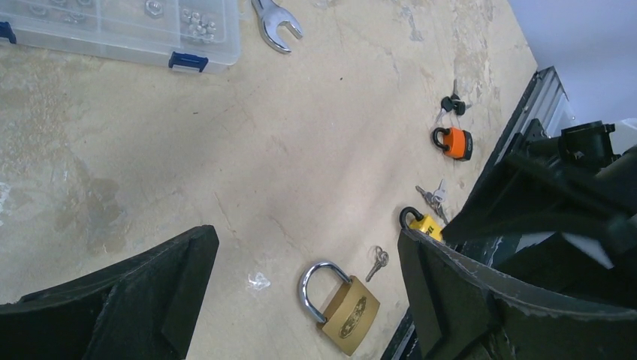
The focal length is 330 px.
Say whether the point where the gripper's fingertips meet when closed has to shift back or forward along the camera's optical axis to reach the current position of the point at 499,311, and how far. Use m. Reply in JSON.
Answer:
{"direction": "back", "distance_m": 0.082}

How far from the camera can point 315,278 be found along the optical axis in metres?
0.342

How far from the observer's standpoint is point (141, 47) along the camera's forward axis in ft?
0.791

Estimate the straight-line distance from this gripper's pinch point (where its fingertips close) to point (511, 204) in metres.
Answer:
0.160

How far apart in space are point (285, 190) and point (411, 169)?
0.653ft

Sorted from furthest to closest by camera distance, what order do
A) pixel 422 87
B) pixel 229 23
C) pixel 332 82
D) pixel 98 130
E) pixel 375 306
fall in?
1. pixel 422 87
2. pixel 332 82
3. pixel 375 306
4. pixel 229 23
5. pixel 98 130

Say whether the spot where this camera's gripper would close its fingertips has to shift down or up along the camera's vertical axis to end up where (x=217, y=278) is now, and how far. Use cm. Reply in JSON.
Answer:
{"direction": "down", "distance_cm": 6.2}

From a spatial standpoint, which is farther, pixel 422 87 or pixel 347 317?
pixel 422 87

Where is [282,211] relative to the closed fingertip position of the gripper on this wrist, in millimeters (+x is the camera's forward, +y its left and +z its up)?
(182, 34, -7)

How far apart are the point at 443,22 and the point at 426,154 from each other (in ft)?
0.801

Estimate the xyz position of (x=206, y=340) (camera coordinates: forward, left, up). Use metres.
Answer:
(0.275, 0.099, -0.136)

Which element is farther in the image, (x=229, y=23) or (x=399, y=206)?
(x=399, y=206)

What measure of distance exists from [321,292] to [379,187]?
0.149 m

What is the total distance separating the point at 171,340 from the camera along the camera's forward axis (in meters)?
0.108

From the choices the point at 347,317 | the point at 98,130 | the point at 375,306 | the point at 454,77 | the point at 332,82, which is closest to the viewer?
the point at 98,130

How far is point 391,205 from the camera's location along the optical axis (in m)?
0.418

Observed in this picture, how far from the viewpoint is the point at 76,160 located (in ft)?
0.788

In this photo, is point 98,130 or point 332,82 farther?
point 332,82

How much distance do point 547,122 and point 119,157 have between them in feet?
2.670

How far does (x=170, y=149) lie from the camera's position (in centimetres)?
27.8

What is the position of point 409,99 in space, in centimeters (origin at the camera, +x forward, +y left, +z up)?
(46.4, -12.4, 11.8)

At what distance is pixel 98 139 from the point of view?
24.9 centimetres

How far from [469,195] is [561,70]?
0.501 metres

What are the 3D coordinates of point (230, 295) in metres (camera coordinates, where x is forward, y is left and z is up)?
(0.291, 0.083, -0.103)

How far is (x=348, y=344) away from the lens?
0.336 m

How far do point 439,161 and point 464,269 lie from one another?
42.1 cm

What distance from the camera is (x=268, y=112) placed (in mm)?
335
